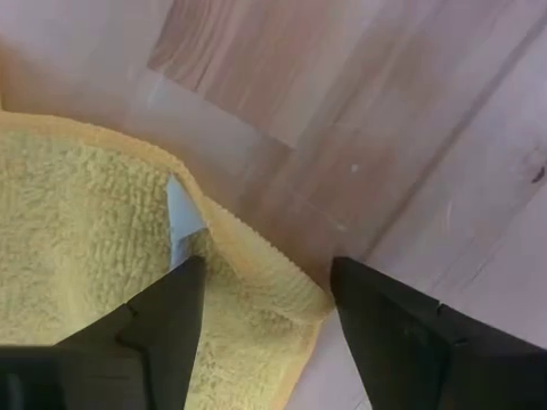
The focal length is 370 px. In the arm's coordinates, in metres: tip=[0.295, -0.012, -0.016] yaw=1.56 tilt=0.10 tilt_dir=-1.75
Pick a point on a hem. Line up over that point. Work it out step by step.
Hem: pixel (296, 284)
Where the gripper would land: (270, 270)
Error right in the image ≈ 0.007 m
Error up in the image ≈ 0.001 m
Image right, in the arm's axes = (cos(yaw), sin(yaw)) = (cos(1.56), sin(1.56)) = (0.011, 1.000)
Image up, in the arm's axes = (-sin(yaw), cos(yaw)) = (-1.000, 0.011)
Move = error right × image right + error up × image up = 0.007 × (0.011, 1.000) + 0.001 × (-1.000, 0.011) = (-0.001, 0.007) m
Goal = tip + move = (0.295, -0.012) + (-0.001, 0.007) = (0.294, -0.005) m
Length of the move = √((-0.001)² + 0.007²) = 0.007 m
Lined up already (within 0.02 m)? 0.007 < 0.02, so yes
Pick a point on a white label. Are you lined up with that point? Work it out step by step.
White label: pixel (181, 216)
Where the gripper would land: (270, 270)
Error right in the image ≈ -0.023 m
Error up in the image ≈ 0.020 m
Image right, in the arm's axes = (cos(yaw), sin(yaw)) = (cos(1.56), sin(1.56)) = (0.011, 1.000)
Image up, in the arm's axes = (-sin(yaw), cos(yaw)) = (-1.000, 0.011)
Move = error right × image right + error up × image up = -0.023 × (0.011, 1.000) + 0.020 × (-1.000, 0.011) = (-0.020, -0.023) m
Goal = tip + move = (0.295, -0.012) + (-0.020, -0.023) = (0.275, -0.035) m
Length of the move = √((-0.020)² + (-0.023)²) = 0.030 m
Lined up (within 0.02 m)? 0.030 ≥ 0.02, so no
